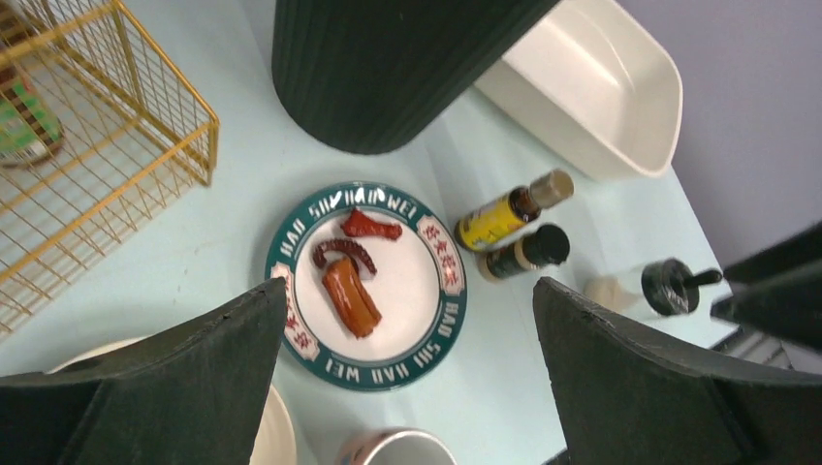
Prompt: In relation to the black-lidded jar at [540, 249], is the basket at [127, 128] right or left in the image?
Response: Left.

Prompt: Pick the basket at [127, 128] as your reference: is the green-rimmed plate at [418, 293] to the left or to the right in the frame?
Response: Right.

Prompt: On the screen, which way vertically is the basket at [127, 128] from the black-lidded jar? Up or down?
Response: Up.

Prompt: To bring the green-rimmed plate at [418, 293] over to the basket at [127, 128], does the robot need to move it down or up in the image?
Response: Up.

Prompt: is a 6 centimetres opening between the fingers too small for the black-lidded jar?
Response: Nope.

